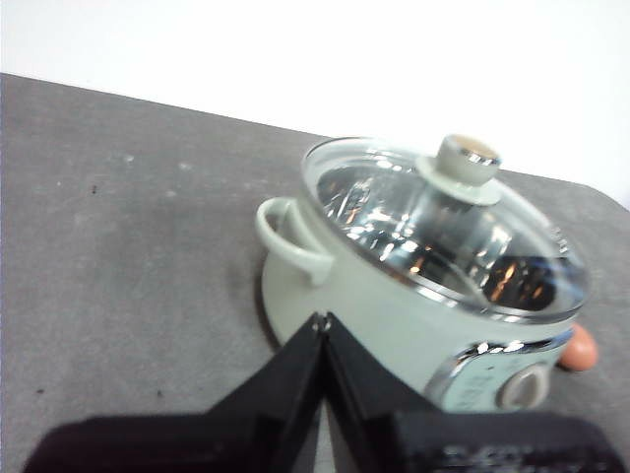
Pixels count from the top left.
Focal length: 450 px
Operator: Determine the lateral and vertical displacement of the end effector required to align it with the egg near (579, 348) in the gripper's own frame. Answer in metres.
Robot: right 0.259 and down 0.194
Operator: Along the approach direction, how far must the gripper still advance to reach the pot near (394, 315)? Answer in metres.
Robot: 0.134
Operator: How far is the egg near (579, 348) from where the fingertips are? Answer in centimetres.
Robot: 42.9
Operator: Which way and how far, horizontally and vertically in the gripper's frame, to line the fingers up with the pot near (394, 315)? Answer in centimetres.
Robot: right 4.3 and down 7.0
